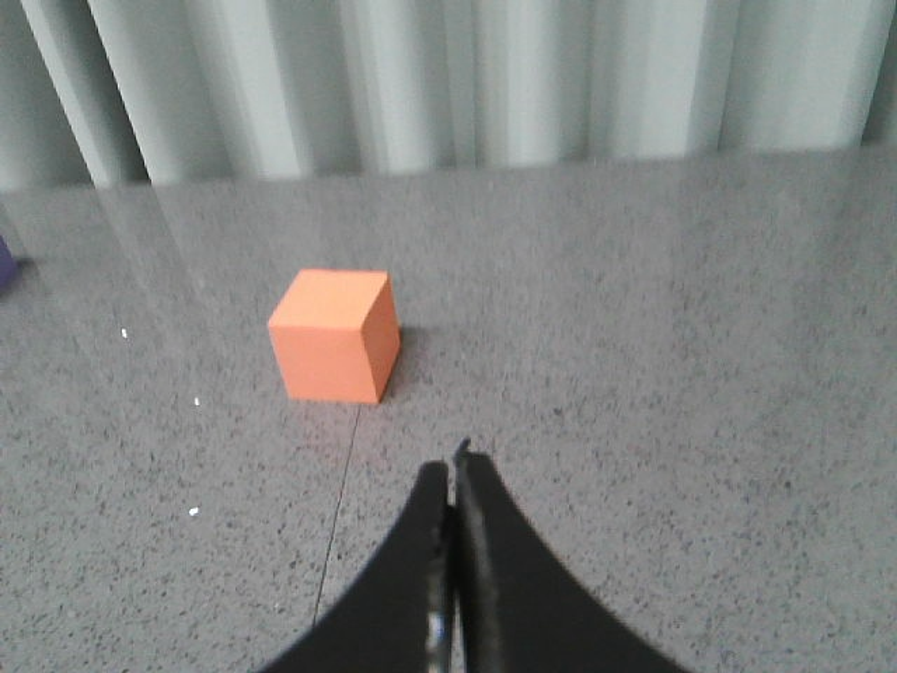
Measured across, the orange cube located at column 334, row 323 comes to 8 cm.
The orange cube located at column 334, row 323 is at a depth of 41 cm.
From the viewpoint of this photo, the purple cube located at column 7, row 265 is 60 cm away.
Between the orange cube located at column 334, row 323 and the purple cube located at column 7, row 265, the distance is 37 cm.
